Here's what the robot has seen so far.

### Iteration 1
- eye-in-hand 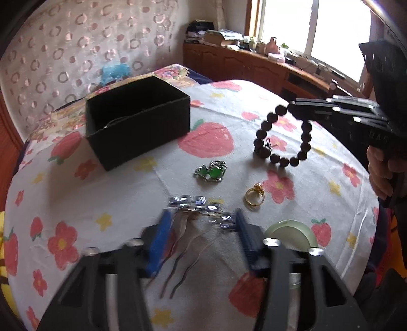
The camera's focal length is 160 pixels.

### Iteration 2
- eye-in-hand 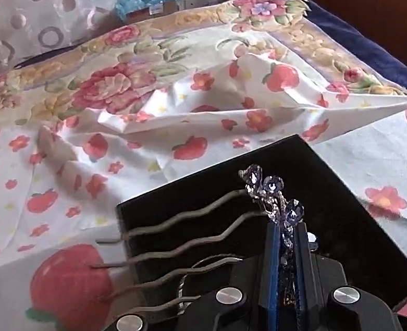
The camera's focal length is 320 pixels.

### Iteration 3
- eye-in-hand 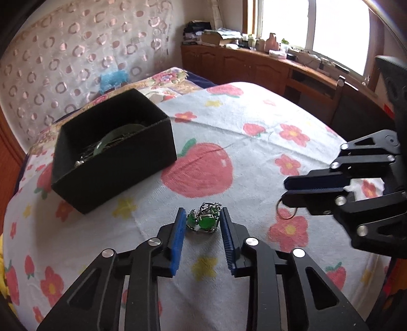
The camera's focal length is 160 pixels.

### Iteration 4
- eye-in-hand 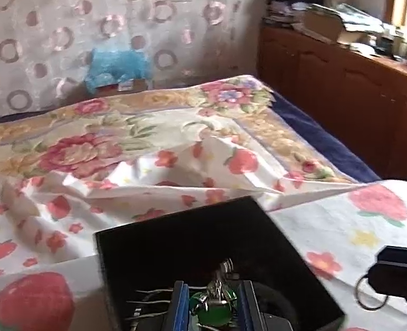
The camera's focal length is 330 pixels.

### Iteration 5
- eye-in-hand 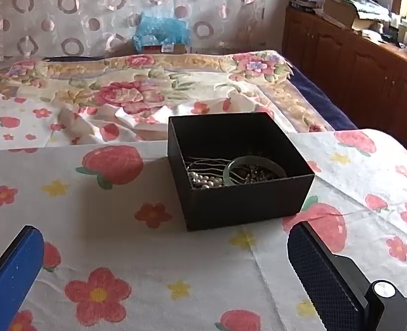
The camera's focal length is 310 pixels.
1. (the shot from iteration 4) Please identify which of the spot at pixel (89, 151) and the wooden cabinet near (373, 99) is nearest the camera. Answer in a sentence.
It looks like the spot at pixel (89, 151) is nearer.
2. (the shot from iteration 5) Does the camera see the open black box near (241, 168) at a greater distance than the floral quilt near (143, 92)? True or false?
False.
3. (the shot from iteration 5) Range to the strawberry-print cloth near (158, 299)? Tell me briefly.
23.2 cm or so.
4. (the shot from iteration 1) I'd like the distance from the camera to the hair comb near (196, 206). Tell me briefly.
Estimated at 13.4 cm.
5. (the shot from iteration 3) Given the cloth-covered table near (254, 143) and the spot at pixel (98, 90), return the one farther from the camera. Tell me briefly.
The spot at pixel (98, 90).
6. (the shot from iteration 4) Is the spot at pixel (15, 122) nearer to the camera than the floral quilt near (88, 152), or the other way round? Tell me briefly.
The floral quilt near (88, 152), by the look of it.
